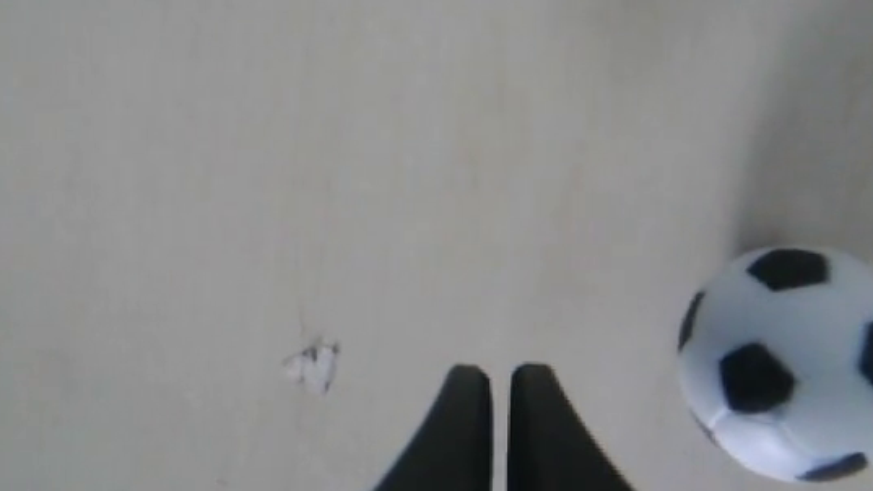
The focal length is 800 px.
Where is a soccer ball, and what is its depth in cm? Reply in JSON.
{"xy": [797, 348], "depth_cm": 10.9}
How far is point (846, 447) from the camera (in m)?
0.109
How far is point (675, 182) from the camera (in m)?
0.136
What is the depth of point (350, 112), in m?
0.142
